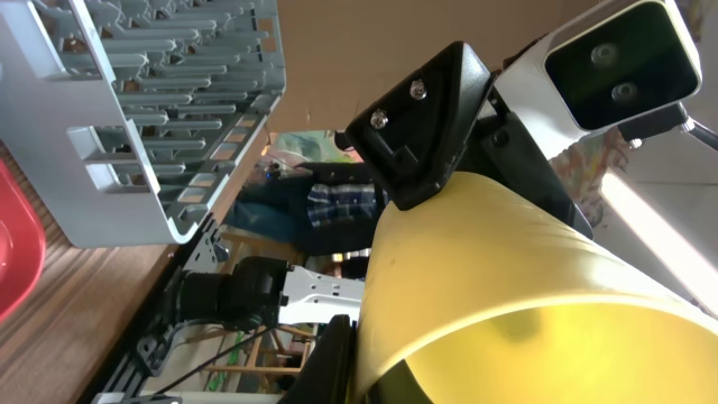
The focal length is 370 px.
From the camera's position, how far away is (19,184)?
28.6 centimetres

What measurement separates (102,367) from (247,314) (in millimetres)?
150

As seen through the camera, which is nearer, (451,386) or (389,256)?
(389,256)

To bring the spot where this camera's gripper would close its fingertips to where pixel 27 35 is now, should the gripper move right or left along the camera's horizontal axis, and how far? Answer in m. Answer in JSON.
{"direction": "left", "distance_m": 0.214}

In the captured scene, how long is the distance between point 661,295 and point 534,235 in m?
0.024

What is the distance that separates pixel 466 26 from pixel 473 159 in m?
0.715

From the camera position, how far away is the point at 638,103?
15.0 centimetres

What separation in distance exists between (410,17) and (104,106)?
2.197 feet

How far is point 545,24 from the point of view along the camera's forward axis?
30.13 inches

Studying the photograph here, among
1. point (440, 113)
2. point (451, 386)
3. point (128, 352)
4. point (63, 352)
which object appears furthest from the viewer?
point (128, 352)

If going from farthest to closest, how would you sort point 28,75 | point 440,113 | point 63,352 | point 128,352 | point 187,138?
point 187,138 → point 128,352 → point 63,352 → point 28,75 → point 440,113

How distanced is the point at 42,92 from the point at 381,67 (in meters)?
0.677

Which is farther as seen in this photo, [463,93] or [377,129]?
[377,129]

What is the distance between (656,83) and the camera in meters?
0.144

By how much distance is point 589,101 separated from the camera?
16.2 centimetres

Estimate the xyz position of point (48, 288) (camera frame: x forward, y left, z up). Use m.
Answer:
(0.311, 0.269, -0.074)

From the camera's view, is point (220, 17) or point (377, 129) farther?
point (220, 17)

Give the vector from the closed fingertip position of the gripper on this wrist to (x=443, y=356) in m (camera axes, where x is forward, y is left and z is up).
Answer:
(0.030, -0.030, -0.019)

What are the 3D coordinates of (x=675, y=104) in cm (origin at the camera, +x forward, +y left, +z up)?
(14.7, -12.9, 4.0)

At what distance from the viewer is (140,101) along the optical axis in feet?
1.275

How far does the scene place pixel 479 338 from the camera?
0.127 meters

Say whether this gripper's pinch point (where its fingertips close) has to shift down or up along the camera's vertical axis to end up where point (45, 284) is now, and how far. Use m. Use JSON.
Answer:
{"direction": "down", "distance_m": 0.036}

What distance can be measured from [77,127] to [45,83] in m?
0.033

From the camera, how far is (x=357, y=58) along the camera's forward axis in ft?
2.686

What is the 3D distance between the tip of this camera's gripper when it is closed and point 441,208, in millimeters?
41

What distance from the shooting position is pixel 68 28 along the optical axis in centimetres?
23.6

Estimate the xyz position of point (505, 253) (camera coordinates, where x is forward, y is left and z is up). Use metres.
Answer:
(0.073, -0.029, -0.010)
